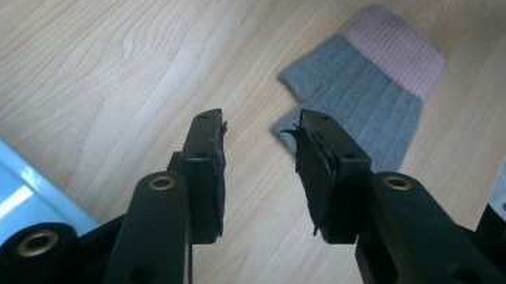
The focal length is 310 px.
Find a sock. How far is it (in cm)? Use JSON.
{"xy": [363, 79], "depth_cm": 23.0}
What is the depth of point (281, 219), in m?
0.199
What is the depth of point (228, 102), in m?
0.218
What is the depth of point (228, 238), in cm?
19.0
